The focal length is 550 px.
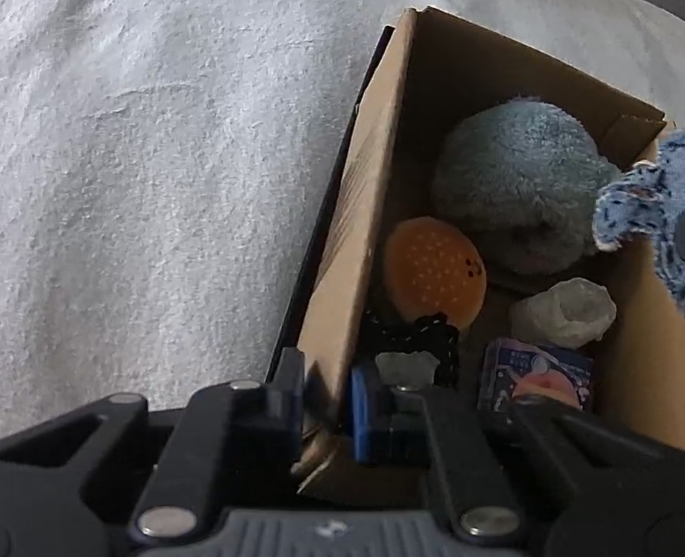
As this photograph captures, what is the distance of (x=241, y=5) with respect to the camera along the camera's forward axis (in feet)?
1.11

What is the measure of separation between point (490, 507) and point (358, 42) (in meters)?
0.34

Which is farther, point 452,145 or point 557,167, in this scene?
point 452,145

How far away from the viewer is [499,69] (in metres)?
0.23

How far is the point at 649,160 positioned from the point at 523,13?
25.7 cm

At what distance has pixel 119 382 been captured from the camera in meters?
0.20

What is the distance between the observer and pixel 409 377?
7.70 inches

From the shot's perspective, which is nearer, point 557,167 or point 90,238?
point 557,167

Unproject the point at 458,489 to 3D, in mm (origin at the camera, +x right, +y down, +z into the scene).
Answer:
(16, 29, 69)

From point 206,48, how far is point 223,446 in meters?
0.29

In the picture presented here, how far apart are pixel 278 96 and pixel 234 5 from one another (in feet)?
0.33

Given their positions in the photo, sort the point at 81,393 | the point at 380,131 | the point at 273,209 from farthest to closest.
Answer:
1. the point at 273,209
2. the point at 81,393
3. the point at 380,131

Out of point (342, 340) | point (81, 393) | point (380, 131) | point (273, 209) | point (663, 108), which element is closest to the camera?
point (342, 340)

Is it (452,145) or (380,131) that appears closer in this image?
(380,131)

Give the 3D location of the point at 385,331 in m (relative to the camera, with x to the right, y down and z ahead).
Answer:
(0.016, 0.020, 0.207)

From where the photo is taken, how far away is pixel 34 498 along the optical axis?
6.0cm

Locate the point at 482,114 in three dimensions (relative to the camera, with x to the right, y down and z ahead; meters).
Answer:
(0.061, -0.070, 0.226)

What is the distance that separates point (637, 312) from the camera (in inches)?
8.84

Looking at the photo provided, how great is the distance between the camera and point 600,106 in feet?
0.77

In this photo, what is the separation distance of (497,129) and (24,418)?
0.742ft

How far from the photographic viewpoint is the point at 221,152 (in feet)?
0.88

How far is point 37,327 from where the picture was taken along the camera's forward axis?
0.669 feet

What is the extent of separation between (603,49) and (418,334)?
38.2 cm
